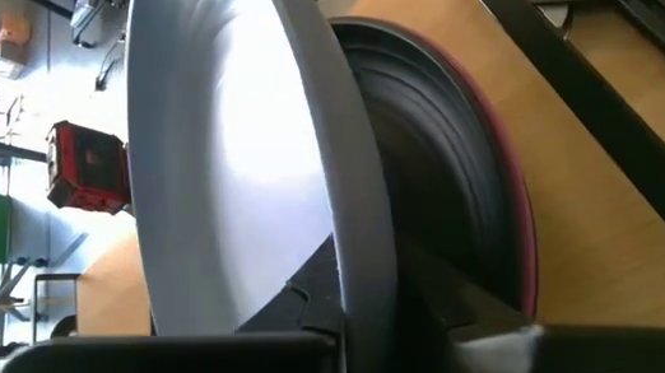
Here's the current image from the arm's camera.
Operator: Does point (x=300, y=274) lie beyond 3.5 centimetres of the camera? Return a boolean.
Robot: True
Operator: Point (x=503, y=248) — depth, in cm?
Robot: Approx. 11 centimetres.
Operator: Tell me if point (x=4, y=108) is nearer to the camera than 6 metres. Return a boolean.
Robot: True
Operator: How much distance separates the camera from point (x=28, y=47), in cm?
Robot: Approx. 422 centimetres.
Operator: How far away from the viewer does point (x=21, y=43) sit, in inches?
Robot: Approx. 159 inches.
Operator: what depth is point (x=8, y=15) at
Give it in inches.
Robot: Approx. 152 inches.
